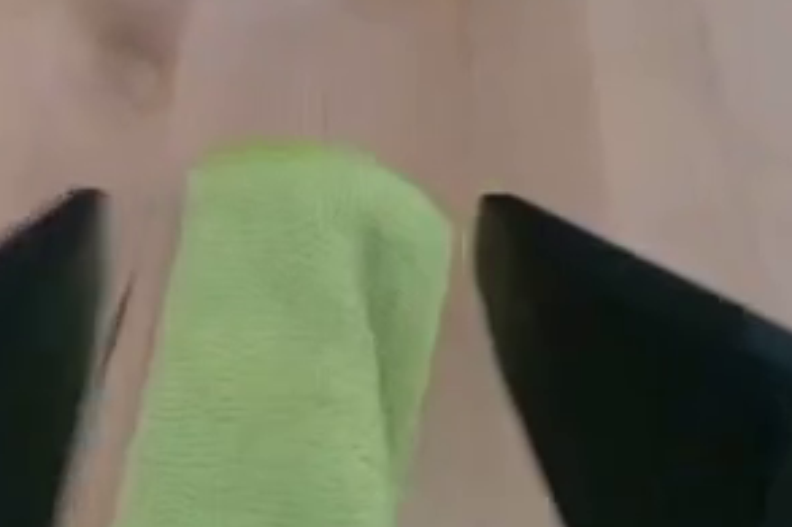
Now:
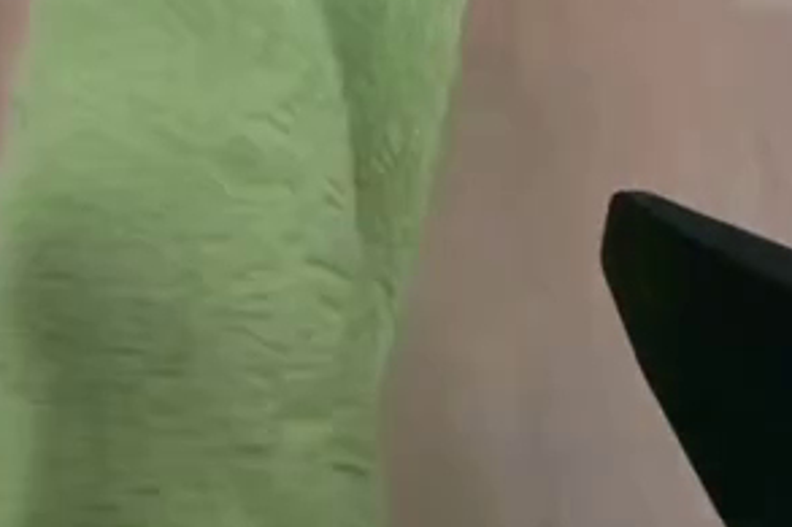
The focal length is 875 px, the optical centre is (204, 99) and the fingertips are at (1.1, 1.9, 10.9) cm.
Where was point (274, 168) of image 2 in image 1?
[339, 405]
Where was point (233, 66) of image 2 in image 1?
[312, 338]
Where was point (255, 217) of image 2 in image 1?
[328, 432]
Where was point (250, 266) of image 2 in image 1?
[325, 461]
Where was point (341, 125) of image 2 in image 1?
[375, 376]
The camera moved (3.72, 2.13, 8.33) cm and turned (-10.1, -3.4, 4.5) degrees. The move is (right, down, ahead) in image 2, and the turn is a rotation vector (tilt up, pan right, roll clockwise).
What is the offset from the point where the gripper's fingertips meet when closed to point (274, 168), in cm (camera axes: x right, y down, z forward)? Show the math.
In image 1: (339, 405)
Lens distortion: small
Without the rotation = (339, 405) rotated by (10.1, 3.4, -4.5) degrees = (403, 230)
Shift in x = 403 − 274 = 129 px
Pixels from centre = 403 − 204 = 199 px
Depth = (focal length × move right − pixels from centre × move ahead) ÷ shift = (875 × 3.72 − 199 × 8.33) ÷ 129 = (3255 − 1657.67) ÷ 129 = 1597.33 ÷ 129 = 12.4 cm
Right of the camera = (x − centre x) × depth ÷ focal length = (274 − 204) × 12.4 ÷ 875 = 1.0 cm
Down from the camera = (y − centre y) × depth ÷ focal length = (168 − 99) × 12.4 ÷ 875 = 1.0 cm
Offset = (right, down, depth) − fingertips = (1.0, 1.0, 12.4) − (1.1, 1.9, 10.9) = (-0.1, -0.9, 1.5) cm
Would the fingertips close on that exact spot? no
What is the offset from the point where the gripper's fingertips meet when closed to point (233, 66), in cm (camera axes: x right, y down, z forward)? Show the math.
In image 1: (312, 338)
Lens distortion: small
Without the rotation = (312, 338) rotated by (10.1, 3.4, -4.5) degrees = (373, 169)
Shift in x = 373 − 233 = 140 px
Pixels from centre = 373 − 204 = 169 px
Depth = (focal length × move right − pixels from centre × move ahead) ÷ shift = (875 × 3.72 − 169 × 8.33) ÷ 140 = (3255 − 1407.77) ÷ 140 = 1847.23 ÷ 140 = 13.2 cm
Right of the camera = (x − centre x) × depth ÷ focal length = (233 − 204) × 13.2 ÷ 875 = 0.4 cm
Down from the camera = (y − centre y) × depth ÷ focal length = (66 − 99) × 13.2 ÷ 875 = -0.5 cm
Offset = (right, down, depth) − fingertips = (0.4, -0.5, 13.2) − (1.1, 1.9, 10.9) = (-0.7, -2.4, 2.3) cm
Would the fingertips close on that exact spot? no
